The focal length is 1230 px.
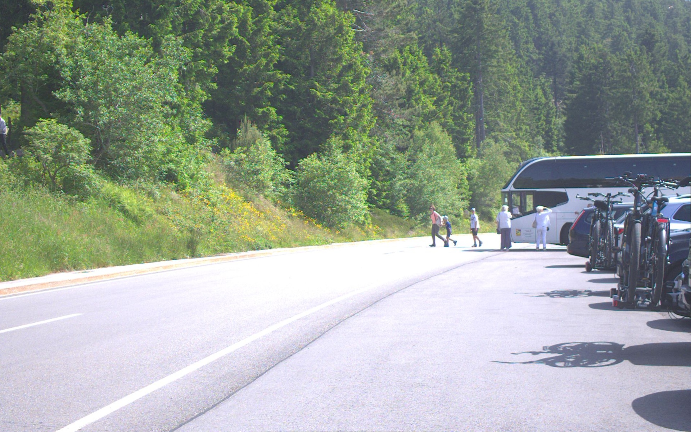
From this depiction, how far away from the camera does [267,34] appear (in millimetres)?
70342

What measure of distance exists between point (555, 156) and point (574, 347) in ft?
110

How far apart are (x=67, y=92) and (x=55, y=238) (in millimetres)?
10109

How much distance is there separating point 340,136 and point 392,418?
63321mm

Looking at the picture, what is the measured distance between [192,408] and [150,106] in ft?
116

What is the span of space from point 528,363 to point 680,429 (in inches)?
127

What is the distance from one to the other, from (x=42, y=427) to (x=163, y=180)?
39.7 m

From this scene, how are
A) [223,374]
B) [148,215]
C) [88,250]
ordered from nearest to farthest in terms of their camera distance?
[223,374] < [88,250] < [148,215]

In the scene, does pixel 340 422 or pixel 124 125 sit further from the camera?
pixel 124 125

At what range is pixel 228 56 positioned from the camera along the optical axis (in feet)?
211

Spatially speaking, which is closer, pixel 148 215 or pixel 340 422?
pixel 340 422

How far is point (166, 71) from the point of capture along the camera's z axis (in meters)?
44.7

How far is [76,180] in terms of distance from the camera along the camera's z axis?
1542 inches

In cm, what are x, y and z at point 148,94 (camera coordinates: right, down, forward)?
(-719, -429, 4544)

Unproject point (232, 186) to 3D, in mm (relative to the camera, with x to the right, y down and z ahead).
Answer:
(-4870, -1095, 54179)

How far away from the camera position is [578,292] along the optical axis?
2016 centimetres

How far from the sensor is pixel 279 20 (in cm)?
6999

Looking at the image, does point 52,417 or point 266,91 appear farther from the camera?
point 266,91

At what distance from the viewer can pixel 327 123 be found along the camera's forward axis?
71.8m

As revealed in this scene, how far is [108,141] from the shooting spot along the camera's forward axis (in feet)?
148

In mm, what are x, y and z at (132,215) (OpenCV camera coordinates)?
(-6855, 129, 40105)

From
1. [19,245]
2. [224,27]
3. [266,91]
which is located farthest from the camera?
[266,91]

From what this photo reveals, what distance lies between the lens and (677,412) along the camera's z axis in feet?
28.2
